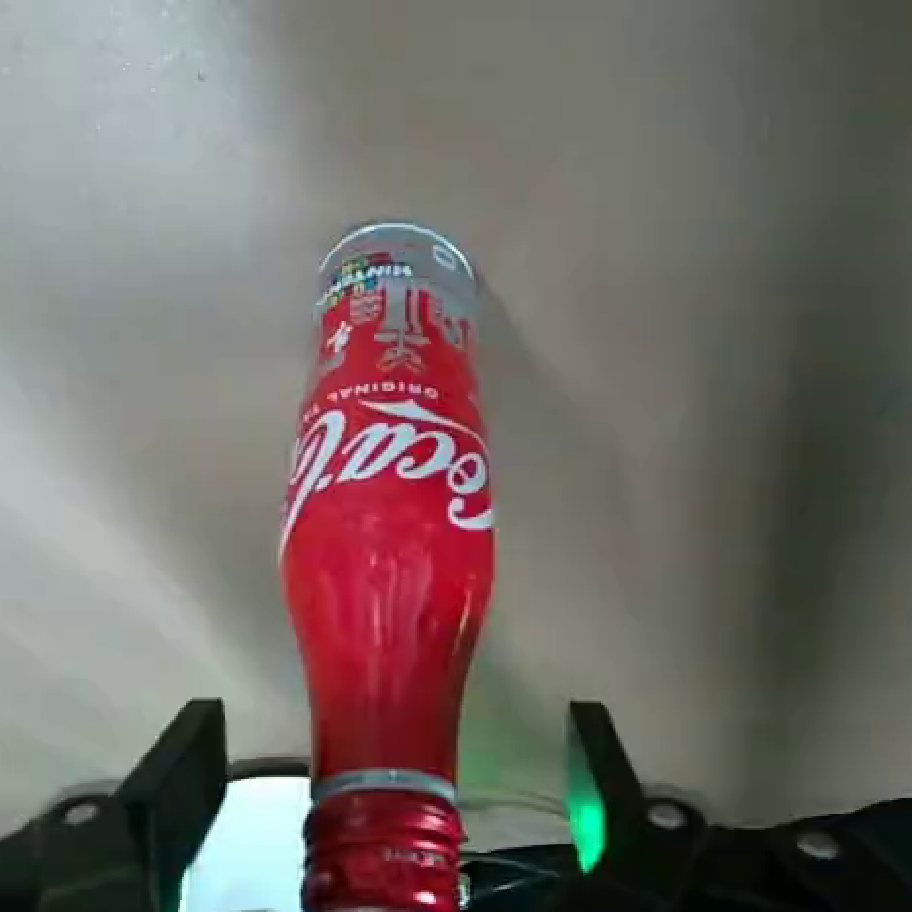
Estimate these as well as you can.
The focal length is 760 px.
**How long is a straight line from the fingertips to the red cap at (382, 862)?
A) 1.7cm B) 3.3cm C) 6.4cm**
B

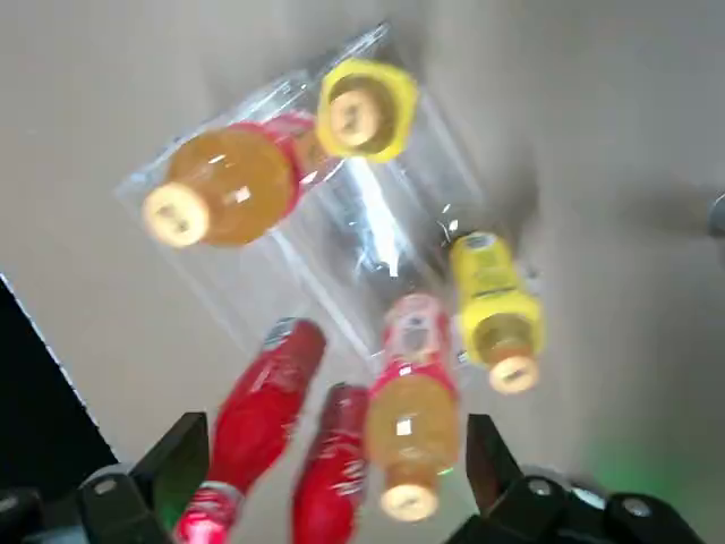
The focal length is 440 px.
**How long is a straight line from the fingertips to the cola at (255, 417)?
A) 25.5cm B) 13.7cm**
B

